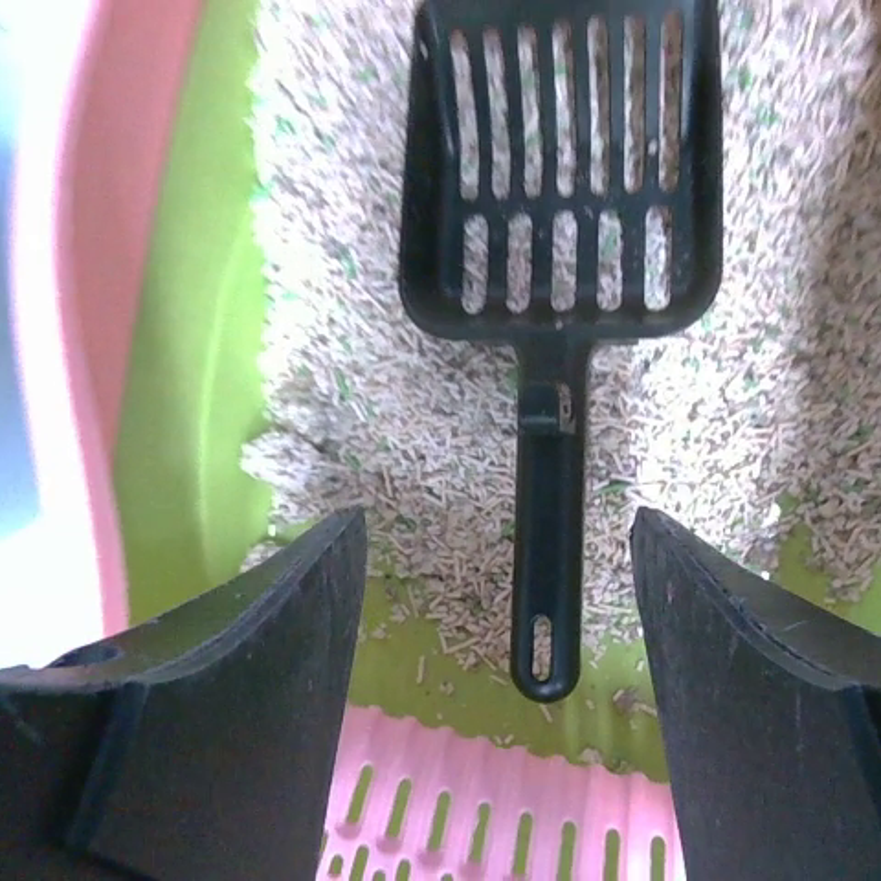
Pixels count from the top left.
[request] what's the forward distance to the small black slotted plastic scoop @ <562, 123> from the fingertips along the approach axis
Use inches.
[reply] 6.1in
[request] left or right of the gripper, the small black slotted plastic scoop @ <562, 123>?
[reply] right
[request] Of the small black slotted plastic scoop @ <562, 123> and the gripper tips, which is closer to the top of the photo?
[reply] the small black slotted plastic scoop @ <562, 123>
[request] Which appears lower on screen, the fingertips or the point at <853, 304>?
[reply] the fingertips
